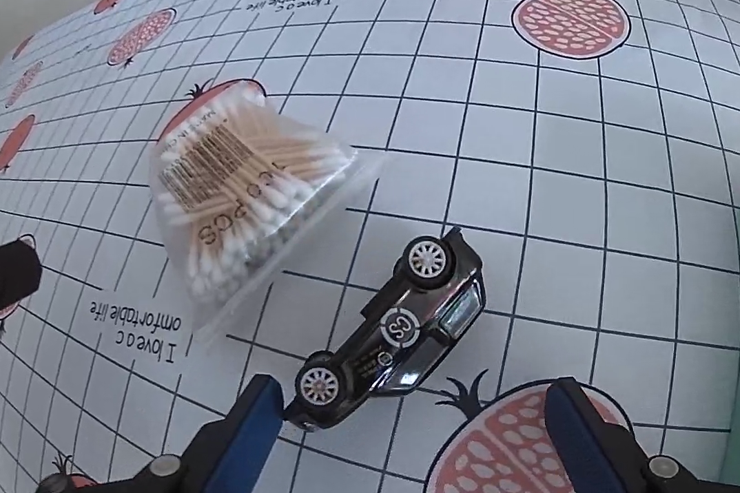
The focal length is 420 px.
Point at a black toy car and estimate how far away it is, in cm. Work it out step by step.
Position in the image: (435, 295)
Edge pixels: (313, 429), (471, 248)
Size in the image = √((471 − 313)² + (429 − 248)²) = 240 px
Physical size ≈ 7.0 cm
Distance from the camera = focal length × physical size / size in the image = 420 × 7.0 / 240 = 12.2 cm
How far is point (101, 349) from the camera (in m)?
0.15
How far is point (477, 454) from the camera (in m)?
0.12
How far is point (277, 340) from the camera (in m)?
0.15
